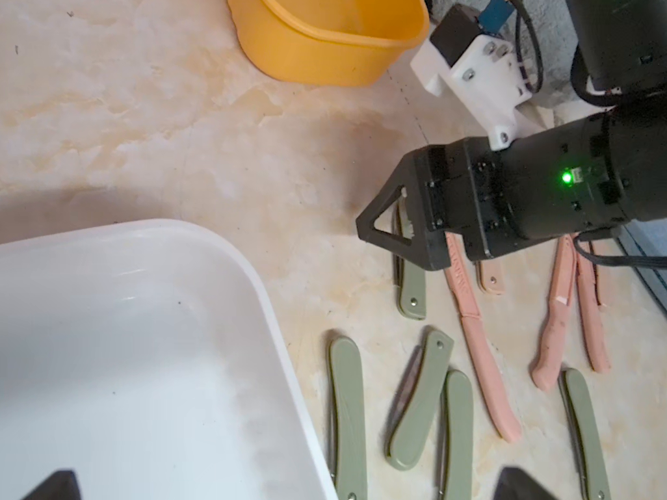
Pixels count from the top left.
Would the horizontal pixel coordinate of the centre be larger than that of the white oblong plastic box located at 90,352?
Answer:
yes
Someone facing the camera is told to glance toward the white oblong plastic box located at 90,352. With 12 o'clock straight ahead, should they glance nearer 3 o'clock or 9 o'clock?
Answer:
3 o'clock
